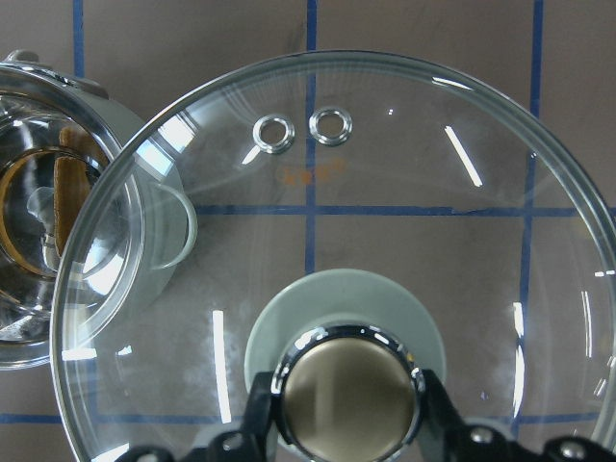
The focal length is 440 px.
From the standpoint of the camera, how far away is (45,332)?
1.345ft

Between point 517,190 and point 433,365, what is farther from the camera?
point 517,190

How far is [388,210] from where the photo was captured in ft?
1.557

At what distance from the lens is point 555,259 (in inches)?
17.83

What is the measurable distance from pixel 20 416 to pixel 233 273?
1.016 feet

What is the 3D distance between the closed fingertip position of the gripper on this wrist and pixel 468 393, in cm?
35.9

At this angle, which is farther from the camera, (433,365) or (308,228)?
(308,228)

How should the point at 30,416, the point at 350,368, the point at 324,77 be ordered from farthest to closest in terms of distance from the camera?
1. the point at 30,416
2. the point at 324,77
3. the point at 350,368

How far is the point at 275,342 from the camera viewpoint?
0.154m

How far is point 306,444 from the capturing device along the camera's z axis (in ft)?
0.427

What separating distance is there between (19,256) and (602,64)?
24.63 inches

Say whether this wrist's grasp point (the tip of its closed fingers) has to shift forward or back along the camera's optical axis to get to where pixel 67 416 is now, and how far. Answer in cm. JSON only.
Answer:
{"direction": "forward", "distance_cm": 2.6}

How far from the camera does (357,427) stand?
129 millimetres

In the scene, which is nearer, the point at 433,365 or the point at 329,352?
the point at 329,352

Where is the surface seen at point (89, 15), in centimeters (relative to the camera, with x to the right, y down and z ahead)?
(-23.1, -21.9, 45.6)

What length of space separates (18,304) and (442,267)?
16.72 inches

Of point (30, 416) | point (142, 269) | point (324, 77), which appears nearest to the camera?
point (324, 77)

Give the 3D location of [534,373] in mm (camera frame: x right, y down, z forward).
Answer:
(201, 133, 403)

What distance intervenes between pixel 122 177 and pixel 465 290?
0.395 meters

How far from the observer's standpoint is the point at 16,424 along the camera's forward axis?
0.499 meters

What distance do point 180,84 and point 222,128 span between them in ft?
0.982

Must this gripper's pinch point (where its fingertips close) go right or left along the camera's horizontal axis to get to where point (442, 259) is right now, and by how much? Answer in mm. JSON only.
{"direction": "right", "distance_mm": 129}

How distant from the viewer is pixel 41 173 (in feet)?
1.421

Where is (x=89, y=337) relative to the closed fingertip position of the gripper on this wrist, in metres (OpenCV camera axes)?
(-0.111, -0.011, 0.038)

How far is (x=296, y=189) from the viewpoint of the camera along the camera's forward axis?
0.419 meters

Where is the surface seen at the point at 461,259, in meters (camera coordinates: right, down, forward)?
(0.160, 0.034, 0.483)

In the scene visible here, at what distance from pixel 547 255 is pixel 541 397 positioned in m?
0.150
